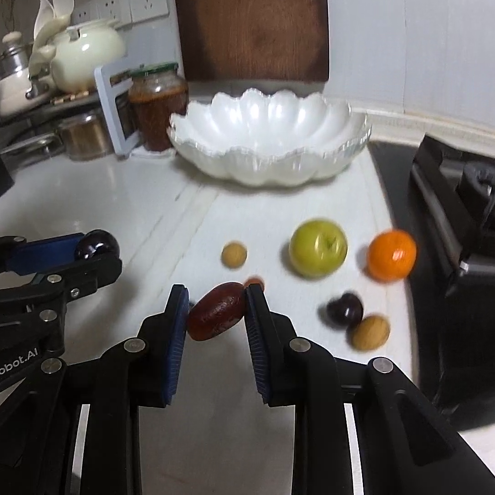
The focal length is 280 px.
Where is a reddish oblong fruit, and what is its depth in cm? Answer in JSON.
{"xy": [214, 309], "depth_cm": 10.9}
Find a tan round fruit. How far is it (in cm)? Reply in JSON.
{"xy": [371, 333], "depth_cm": 15.2}
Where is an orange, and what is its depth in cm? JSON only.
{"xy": [390, 254], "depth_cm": 19.0}
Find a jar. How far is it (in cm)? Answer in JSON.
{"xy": [160, 109], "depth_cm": 41.5}
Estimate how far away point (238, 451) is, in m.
0.122
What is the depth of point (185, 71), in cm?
48.5
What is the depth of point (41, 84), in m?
0.455
